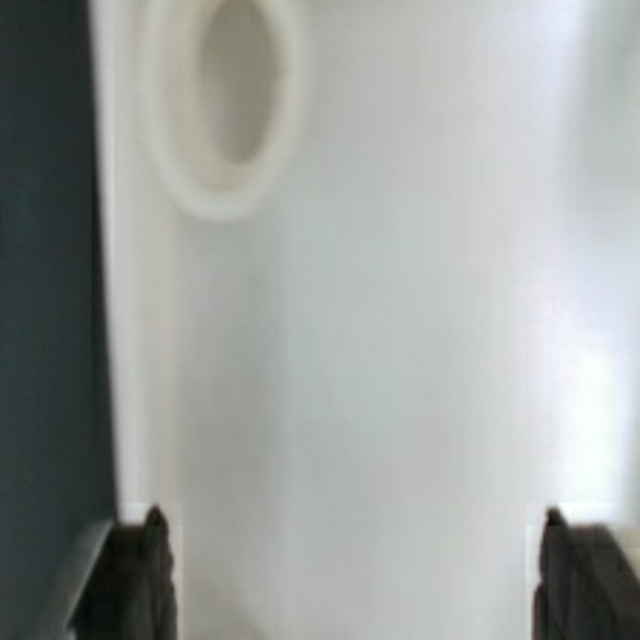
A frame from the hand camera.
Q1. Would you say the surface at 427,290 sits under 70 mm away from the camera?
1. Yes
2. No
A1. 2

Q2. How far back from the lens is the white panel at 401,315?
1. 132 mm
2. 285 mm
A2. 1

Q3. Tell me the distance between the white panel at 401,315 and the surface at 564,52.
1. 57 mm
2. 29 mm
A3. 1

Q4. If you measured straight from the round socket at 224,101 to the surface at 330,41 with a ruler, what would you get?
1. 103 mm
2. 16 mm
3. 30 mm
4. 56 mm
A4. 3

